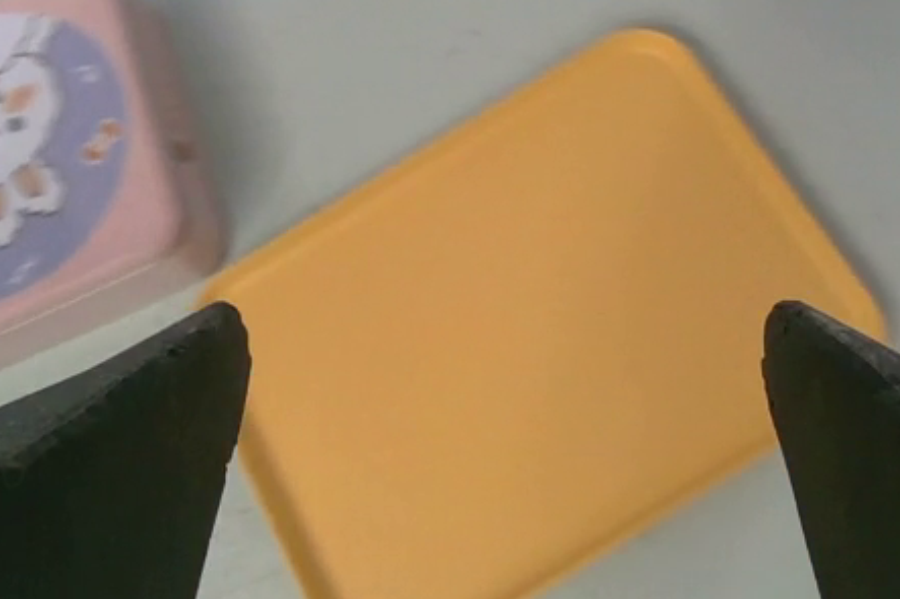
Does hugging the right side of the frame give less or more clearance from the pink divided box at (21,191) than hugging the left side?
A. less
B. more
B

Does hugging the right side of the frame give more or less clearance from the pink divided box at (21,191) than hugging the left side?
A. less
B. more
B

